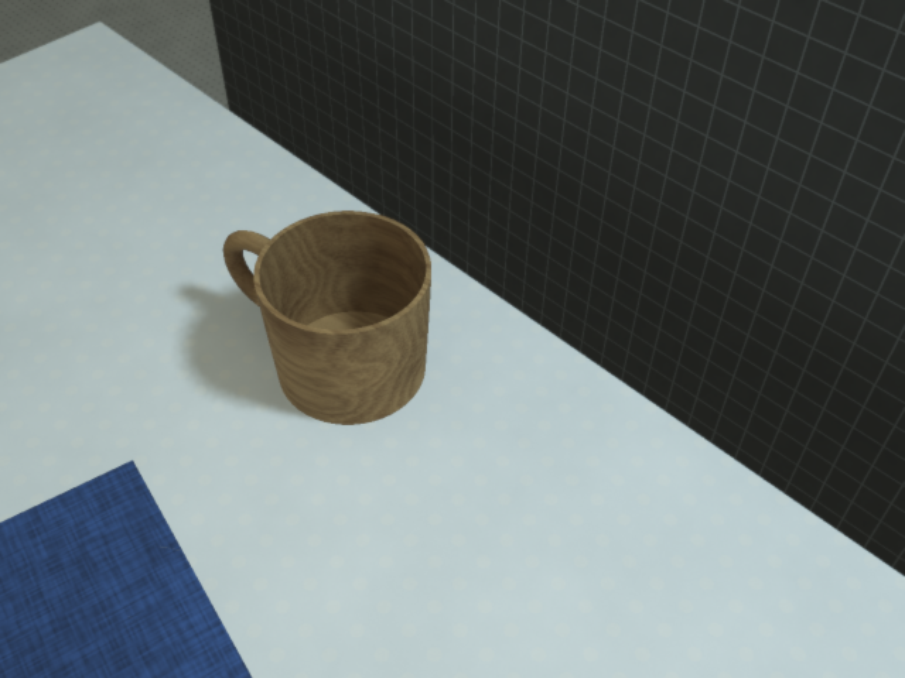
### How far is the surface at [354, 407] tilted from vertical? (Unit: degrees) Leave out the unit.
3

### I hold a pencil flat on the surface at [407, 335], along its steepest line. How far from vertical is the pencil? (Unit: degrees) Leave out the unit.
3

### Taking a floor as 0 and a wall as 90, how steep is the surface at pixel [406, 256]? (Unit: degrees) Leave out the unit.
88

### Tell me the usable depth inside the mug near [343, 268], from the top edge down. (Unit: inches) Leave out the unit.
2.6

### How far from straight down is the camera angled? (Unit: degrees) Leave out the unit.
42

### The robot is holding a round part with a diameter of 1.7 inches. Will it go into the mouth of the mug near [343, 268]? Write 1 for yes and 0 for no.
1

